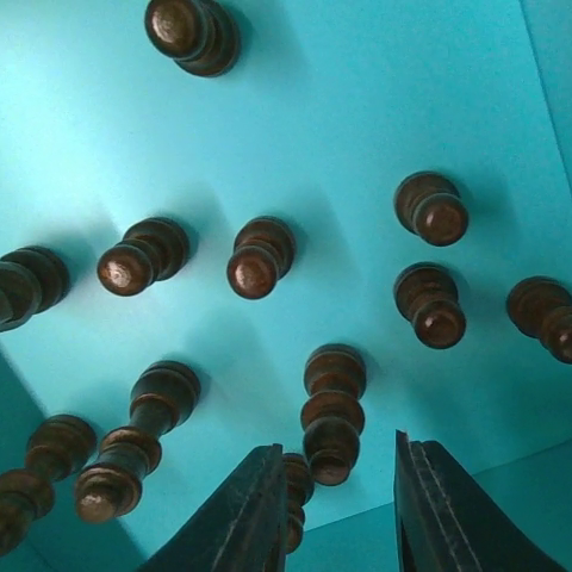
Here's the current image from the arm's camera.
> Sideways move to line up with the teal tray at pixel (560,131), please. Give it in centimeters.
Right 5 cm
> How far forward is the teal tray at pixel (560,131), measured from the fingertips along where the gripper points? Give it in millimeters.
53 mm
